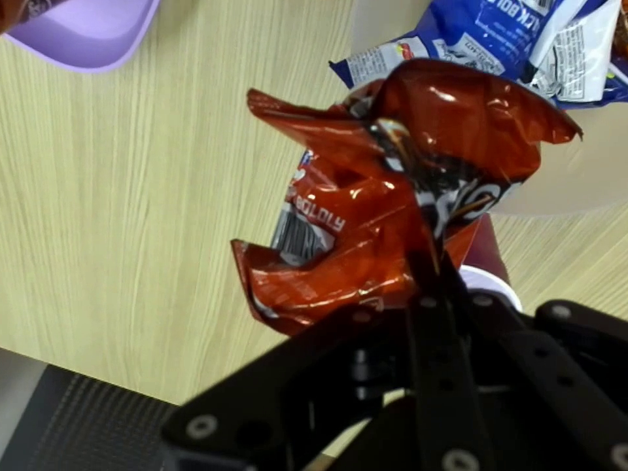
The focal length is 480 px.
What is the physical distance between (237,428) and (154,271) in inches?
19.38

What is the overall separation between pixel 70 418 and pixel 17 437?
0.369 ft

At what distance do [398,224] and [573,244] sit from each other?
311 millimetres

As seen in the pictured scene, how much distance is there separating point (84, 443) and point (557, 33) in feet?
3.17

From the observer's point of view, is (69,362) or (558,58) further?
(69,362)

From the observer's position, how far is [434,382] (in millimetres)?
86

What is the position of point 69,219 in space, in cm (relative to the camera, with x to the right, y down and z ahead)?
(-25.7, -1.7, 52.0)

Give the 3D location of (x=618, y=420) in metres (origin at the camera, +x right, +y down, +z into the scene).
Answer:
(0.049, 0.030, 0.074)

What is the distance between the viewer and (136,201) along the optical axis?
0.48 meters

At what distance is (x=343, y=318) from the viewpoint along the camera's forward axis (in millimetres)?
121

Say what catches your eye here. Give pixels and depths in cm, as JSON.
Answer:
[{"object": "purple tray", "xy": [95, 38], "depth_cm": 36.6}, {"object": "bowl", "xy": [606, 176], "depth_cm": 32.5}, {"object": "blue snack bag", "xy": [493, 38], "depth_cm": 22.9}, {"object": "crinkled red snack bag", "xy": [350, 269], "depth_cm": 15.5}]

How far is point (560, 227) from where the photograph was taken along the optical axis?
15.20 inches

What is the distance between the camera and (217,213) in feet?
1.53

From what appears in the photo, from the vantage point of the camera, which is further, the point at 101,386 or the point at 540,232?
the point at 101,386

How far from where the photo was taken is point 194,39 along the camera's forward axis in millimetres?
352

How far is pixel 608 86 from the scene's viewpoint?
251mm

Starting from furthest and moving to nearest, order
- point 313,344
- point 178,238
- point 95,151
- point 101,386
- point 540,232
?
point 101,386
point 178,238
point 95,151
point 540,232
point 313,344

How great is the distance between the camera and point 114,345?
68.3 cm
